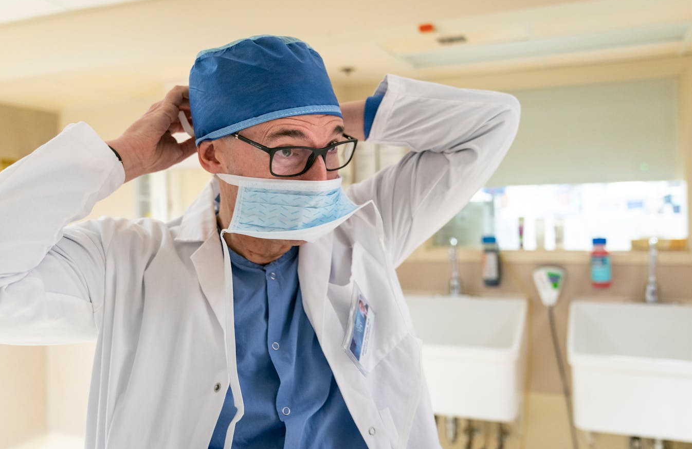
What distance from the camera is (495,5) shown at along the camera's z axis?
5.55 ft

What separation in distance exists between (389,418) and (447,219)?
0.46 m

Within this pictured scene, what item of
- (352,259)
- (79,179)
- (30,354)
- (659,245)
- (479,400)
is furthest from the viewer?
(30,354)

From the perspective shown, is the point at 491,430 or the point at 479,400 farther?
the point at 491,430

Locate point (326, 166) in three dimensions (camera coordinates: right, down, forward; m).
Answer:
(-0.03, -0.11, 1.04)

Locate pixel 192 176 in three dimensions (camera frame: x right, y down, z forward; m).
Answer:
(-0.72, -0.22, 2.70)

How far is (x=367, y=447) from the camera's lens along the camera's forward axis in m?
1.01

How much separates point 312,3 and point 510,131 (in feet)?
3.26

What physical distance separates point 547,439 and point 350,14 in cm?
172

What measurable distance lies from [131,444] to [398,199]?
67cm

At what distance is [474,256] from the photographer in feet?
7.78

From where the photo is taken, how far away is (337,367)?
39.5 inches

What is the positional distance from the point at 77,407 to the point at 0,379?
38 centimetres

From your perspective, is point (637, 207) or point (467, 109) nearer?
point (467, 109)

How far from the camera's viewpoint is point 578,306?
2125 millimetres

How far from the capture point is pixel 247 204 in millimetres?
1011

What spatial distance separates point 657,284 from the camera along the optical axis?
2099mm

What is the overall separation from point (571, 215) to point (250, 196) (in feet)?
5.47

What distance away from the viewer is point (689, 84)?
205cm

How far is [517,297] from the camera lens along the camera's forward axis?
2278mm

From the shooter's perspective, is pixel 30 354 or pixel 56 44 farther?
pixel 30 354

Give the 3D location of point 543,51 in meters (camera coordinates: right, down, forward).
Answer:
(0.72, -0.64, 2.11)

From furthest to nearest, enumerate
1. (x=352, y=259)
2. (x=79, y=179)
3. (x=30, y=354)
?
(x=30, y=354)
(x=352, y=259)
(x=79, y=179)
